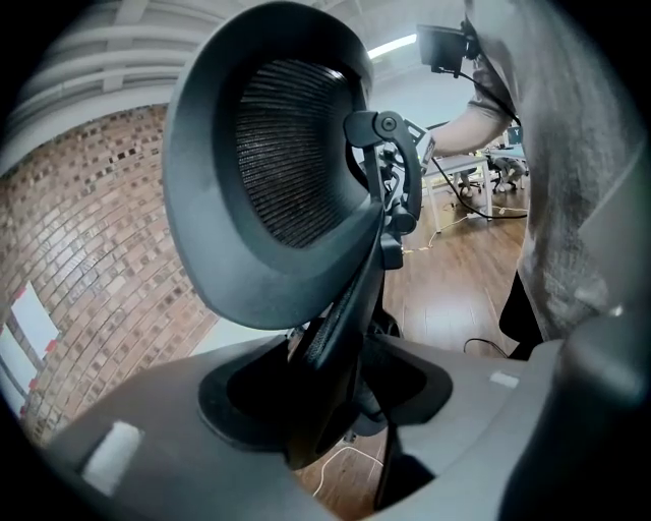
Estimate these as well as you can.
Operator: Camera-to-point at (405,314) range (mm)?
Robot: roughly 1053 mm
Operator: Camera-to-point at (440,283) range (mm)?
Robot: roughly 1095 mm
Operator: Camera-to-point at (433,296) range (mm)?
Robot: roughly 1043 mm
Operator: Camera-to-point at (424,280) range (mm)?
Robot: roughly 1209 mm
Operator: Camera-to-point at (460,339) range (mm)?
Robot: roughly 705 mm
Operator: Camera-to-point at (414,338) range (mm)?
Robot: roughly 875 mm
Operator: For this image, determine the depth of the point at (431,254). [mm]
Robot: roughly 1401 mm
